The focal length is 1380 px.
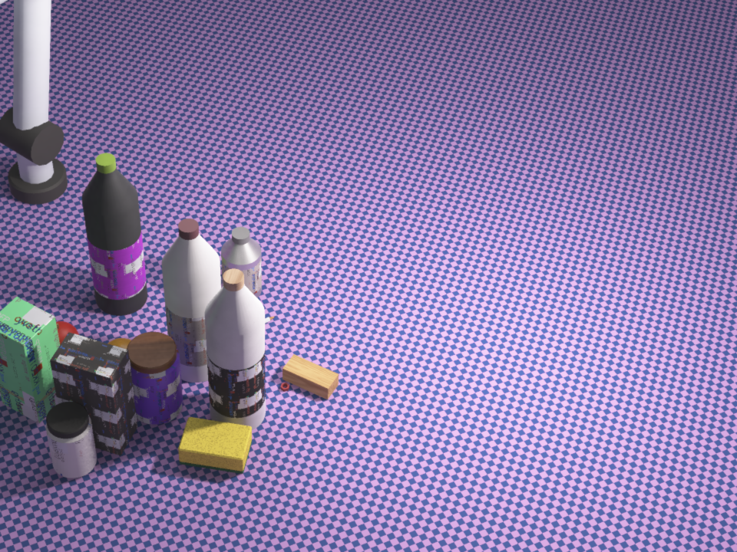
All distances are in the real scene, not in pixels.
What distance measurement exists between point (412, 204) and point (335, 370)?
0.43 m

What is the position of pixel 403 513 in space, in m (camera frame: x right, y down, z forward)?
(0.053, 0.357, 2.078)

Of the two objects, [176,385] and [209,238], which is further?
[209,238]

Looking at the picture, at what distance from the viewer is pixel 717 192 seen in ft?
8.59

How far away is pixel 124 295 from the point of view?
2294 millimetres

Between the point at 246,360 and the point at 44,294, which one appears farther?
the point at 44,294

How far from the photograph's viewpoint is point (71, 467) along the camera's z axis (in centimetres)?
206.7

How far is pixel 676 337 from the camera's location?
7.720 ft

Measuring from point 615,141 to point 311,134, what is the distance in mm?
595

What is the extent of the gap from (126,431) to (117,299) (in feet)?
0.89

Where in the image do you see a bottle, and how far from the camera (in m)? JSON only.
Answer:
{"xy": [114, 240], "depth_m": 2.200}

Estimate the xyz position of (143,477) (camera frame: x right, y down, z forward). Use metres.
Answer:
(-0.341, 0.306, 2.101)

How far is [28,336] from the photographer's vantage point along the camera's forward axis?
6.694 feet

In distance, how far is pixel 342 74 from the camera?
2.81 m

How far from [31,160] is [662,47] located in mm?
1346

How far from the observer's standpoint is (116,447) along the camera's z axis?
6.933 feet

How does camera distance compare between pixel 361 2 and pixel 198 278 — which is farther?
pixel 361 2

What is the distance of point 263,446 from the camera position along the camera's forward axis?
215.2 cm
